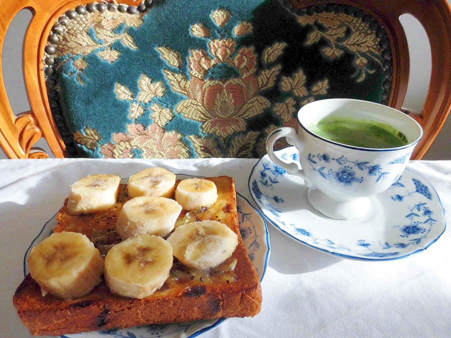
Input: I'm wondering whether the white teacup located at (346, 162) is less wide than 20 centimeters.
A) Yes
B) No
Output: A) Yes
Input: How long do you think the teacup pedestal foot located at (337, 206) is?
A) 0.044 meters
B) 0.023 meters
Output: A) 0.044 meters
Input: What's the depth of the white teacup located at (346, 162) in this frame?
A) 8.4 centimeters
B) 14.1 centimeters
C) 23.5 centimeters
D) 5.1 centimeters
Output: C) 23.5 centimeters
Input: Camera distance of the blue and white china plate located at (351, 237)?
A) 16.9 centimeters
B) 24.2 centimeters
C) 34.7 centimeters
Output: B) 24.2 centimeters
